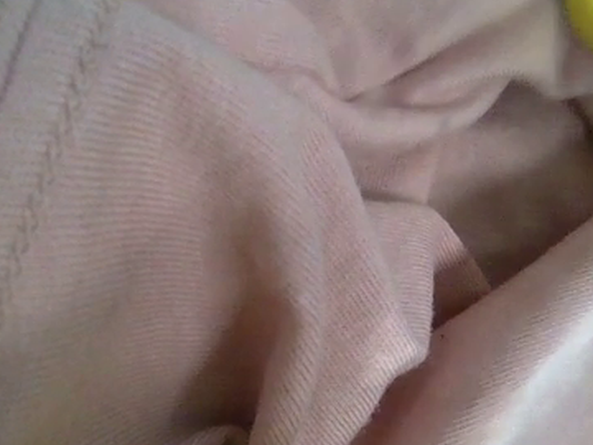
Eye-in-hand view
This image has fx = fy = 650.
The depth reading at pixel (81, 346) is 6.9 centimetres.
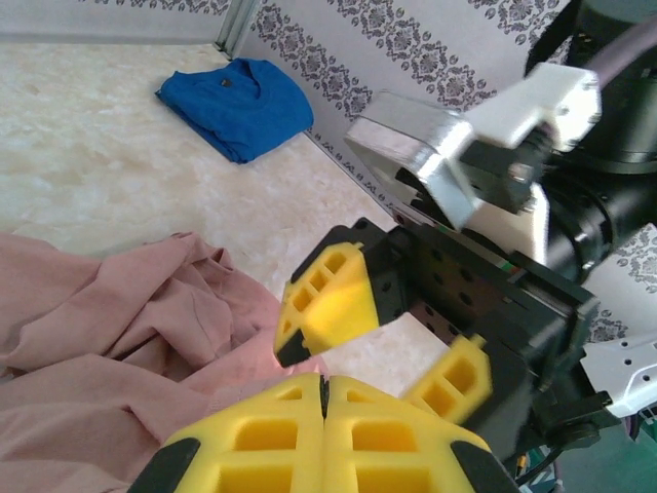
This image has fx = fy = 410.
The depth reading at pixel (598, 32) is 14.5 centimetres.
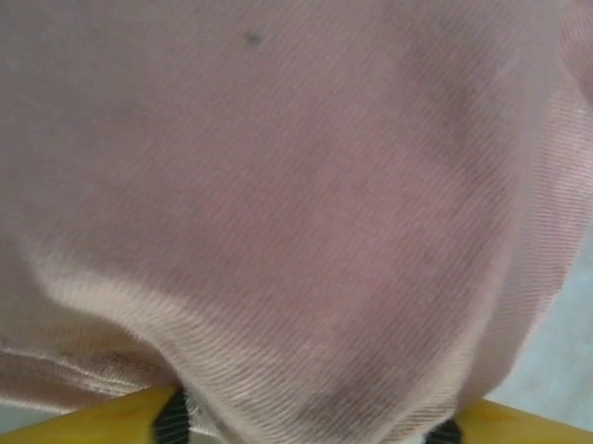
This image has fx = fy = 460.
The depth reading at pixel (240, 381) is 6.3 centimetres.
